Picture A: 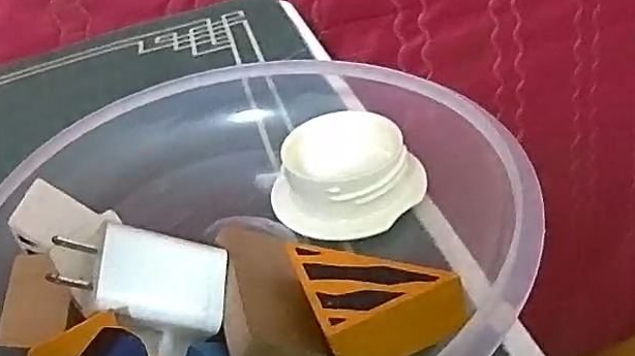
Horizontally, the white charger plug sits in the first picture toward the left.
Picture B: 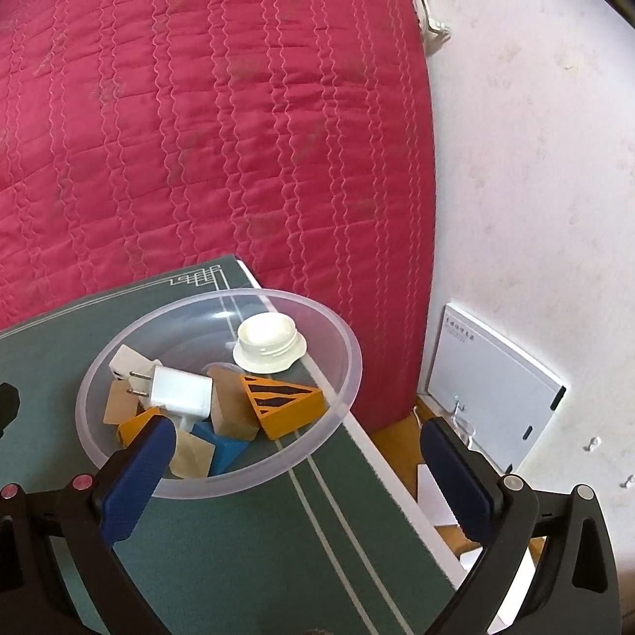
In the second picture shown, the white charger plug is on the left.
